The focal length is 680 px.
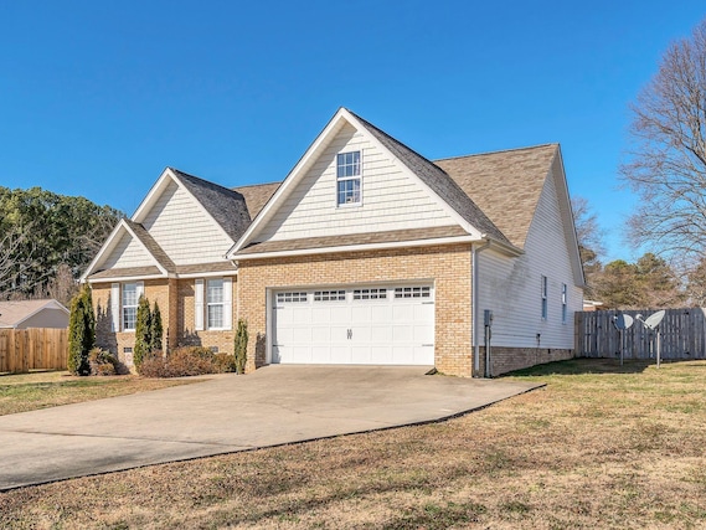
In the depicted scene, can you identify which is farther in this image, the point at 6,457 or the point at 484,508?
the point at 6,457

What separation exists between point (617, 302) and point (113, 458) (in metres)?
49.7

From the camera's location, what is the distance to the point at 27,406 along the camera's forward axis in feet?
45.4

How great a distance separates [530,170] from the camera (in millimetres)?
21898

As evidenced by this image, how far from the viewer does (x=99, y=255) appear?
2514 centimetres

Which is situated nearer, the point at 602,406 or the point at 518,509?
the point at 518,509

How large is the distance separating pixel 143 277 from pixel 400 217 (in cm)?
1046

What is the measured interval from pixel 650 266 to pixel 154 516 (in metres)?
57.8

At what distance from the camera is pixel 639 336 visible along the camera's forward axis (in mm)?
25490

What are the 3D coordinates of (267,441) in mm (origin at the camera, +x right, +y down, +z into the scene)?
(-1132, 2329, 8925)

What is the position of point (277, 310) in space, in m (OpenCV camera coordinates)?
(-2.23, 1.35, 19.87)

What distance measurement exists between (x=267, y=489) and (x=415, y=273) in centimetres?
1136

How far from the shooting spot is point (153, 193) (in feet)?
81.7

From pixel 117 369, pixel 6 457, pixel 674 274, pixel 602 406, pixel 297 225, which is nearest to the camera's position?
pixel 6 457

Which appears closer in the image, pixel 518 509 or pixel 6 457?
pixel 518 509

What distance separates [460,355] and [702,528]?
11.4 metres

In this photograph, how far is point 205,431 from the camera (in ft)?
32.3

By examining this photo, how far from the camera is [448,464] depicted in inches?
291

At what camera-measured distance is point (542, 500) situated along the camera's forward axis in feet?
19.6

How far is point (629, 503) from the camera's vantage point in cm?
590

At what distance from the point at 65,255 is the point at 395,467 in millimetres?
51640

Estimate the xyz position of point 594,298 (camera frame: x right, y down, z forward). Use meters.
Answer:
(18.81, 2.60, 52.79)

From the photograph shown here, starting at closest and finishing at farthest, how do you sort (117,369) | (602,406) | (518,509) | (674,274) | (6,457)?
(518,509)
(6,457)
(602,406)
(117,369)
(674,274)
